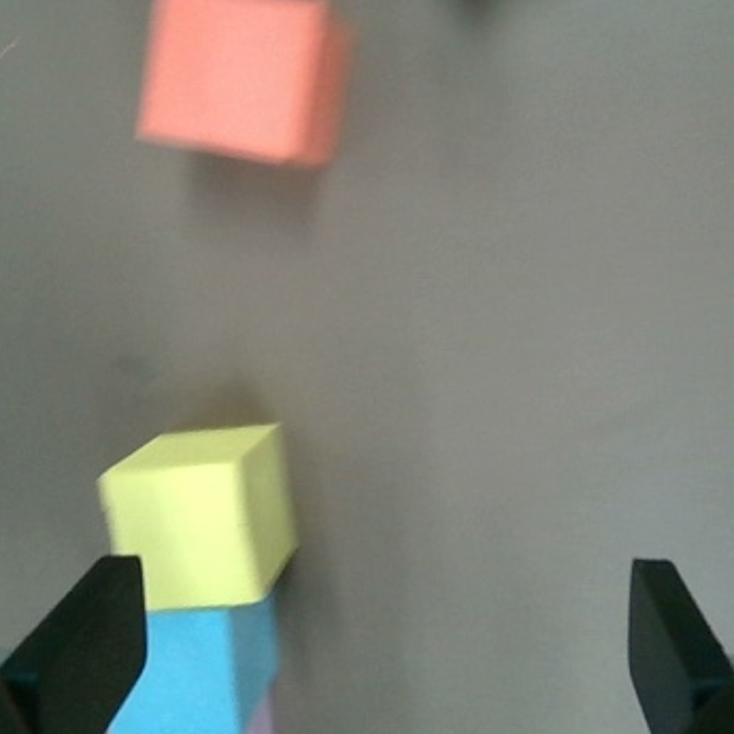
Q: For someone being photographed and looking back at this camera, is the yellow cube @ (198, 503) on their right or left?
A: right
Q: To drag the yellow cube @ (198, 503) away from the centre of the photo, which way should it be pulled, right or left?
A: left
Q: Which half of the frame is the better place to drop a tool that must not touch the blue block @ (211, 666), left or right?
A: right
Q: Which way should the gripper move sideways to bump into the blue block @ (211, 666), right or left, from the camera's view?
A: left
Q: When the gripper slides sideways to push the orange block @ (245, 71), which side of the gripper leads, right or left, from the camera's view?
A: left
